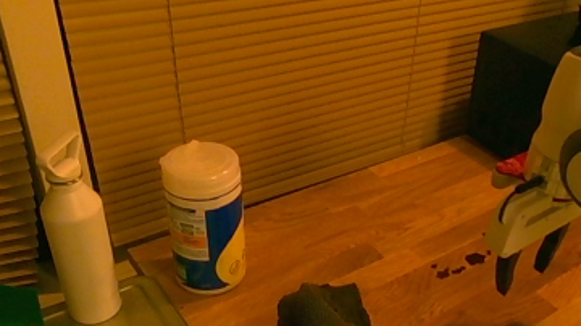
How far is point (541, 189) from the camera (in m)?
0.786
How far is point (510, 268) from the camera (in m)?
0.850
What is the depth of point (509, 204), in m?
0.758
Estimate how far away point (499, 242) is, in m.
0.788
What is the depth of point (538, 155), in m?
0.777
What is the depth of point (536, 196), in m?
0.782
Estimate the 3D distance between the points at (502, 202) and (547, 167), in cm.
6.8
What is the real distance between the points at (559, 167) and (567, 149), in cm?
9.6
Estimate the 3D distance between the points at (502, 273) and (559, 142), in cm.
21.1
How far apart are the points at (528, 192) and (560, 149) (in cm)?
6.5
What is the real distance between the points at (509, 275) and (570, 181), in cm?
24.0
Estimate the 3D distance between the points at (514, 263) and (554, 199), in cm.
10.3
